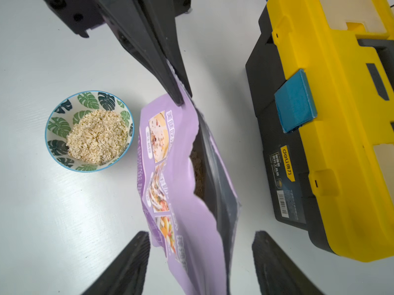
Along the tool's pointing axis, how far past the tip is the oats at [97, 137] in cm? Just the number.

17.9

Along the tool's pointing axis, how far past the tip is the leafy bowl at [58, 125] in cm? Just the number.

17.6

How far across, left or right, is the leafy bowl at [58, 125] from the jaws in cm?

22.1 left

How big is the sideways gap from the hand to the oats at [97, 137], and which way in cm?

16.8 left

